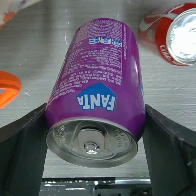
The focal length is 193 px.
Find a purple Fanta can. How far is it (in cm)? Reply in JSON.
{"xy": [101, 91], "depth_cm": 10.8}
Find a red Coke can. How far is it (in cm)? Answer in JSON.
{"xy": [184, 33], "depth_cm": 18.4}
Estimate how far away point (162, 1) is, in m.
0.28
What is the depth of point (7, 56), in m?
0.30
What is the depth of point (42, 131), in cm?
11.6
